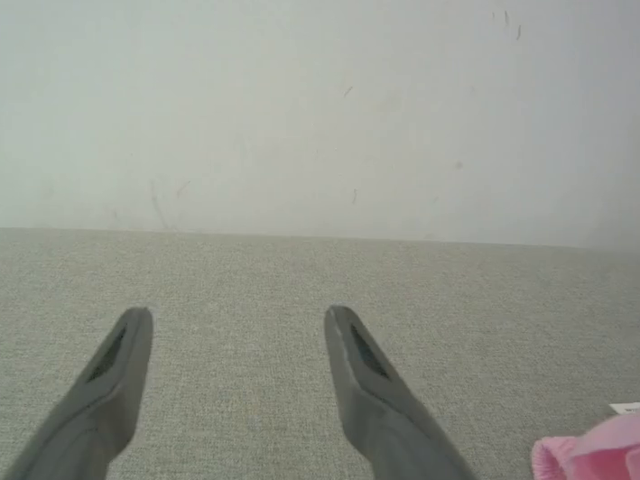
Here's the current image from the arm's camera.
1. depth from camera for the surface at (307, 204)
24.0in
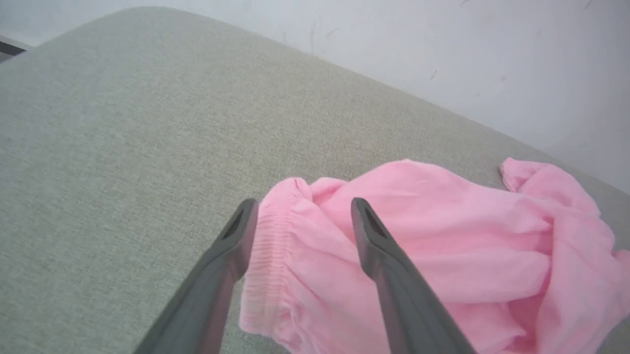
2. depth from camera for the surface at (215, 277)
2.6in
